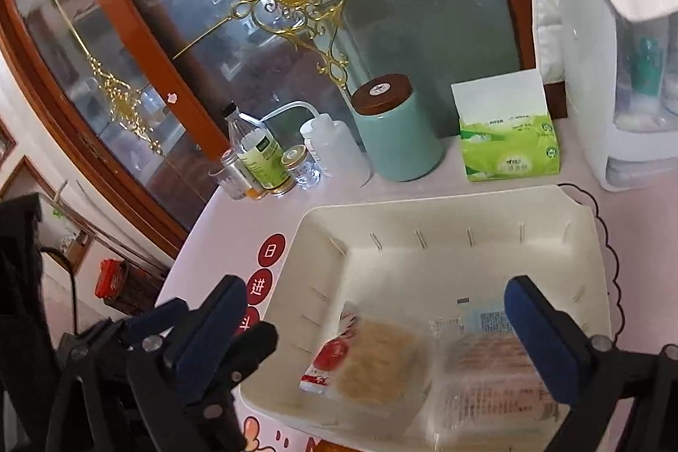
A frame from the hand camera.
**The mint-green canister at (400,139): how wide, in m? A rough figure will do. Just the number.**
0.10

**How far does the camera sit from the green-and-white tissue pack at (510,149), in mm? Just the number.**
352

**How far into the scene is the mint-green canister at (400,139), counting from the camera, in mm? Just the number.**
409

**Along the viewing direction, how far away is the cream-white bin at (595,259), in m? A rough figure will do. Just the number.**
0.20

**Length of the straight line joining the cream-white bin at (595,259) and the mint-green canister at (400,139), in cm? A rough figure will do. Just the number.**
28

